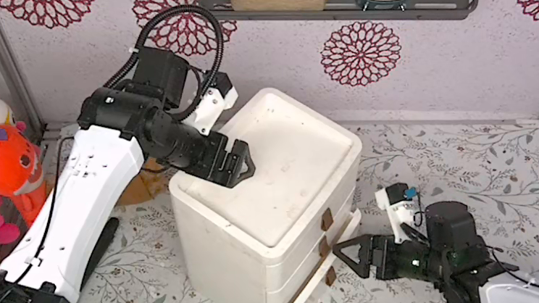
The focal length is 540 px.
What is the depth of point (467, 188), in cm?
112.9
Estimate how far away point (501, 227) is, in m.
1.068
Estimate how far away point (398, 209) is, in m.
0.837
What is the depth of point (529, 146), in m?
1.207
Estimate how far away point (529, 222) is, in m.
1.070
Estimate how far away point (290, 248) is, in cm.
75.1
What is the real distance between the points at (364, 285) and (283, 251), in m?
0.301
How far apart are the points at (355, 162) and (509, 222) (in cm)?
42.3
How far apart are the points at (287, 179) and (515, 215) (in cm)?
53.8
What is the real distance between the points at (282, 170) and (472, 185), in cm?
50.4
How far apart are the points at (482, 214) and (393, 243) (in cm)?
36.9
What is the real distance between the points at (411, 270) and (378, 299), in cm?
19.2
